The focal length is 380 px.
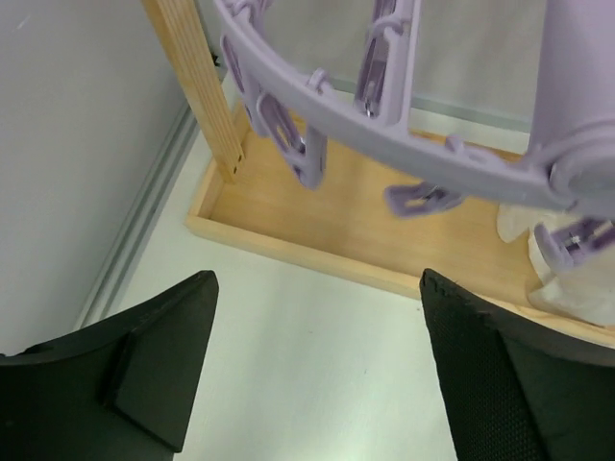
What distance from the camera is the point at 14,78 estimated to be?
0.373 metres

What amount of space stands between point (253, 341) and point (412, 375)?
0.213m

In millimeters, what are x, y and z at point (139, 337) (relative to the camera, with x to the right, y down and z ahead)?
(-41, 25, 89)

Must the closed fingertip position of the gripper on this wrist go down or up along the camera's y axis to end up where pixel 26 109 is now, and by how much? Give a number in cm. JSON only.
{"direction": "up", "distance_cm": 14.9}

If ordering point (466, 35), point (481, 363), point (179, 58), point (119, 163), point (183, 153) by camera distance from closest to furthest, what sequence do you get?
1. point (481, 363)
2. point (179, 58)
3. point (466, 35)
4. point (119, 163)
5. point (183, 153)

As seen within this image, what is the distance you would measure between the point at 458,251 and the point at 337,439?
0.983 feet

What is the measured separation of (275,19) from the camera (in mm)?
588

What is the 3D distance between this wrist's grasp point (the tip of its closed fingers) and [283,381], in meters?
0.379

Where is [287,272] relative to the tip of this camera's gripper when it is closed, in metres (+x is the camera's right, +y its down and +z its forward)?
(-0.036, 0.039, 0.384)

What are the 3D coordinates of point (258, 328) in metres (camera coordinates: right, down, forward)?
(-0.074, 0.132, 0.507)

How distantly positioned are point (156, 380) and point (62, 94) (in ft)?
1.518

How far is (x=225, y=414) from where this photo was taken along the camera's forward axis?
471 mm

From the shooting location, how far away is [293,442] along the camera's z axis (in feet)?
1.505

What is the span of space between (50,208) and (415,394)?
51.5cm

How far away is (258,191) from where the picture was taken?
0.573 m

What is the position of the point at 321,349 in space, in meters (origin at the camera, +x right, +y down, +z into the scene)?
(0.012, 0.156, 0.497)

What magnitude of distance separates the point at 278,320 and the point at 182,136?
362mm

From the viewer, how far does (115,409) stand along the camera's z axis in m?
0.079

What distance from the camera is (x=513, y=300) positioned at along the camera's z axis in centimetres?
51.0

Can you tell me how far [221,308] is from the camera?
51.7 centimetres

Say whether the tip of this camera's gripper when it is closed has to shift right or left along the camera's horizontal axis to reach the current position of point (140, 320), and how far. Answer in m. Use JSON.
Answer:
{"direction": "left", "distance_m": 0.045}

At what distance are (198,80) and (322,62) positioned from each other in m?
0.327

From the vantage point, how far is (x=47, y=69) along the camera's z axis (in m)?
0.405

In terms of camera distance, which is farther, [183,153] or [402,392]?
[183,153]

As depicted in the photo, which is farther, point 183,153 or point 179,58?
point 183,153

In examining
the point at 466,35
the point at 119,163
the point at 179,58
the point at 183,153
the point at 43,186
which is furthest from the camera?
the point at 183,153

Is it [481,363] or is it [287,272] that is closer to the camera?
[481,363]
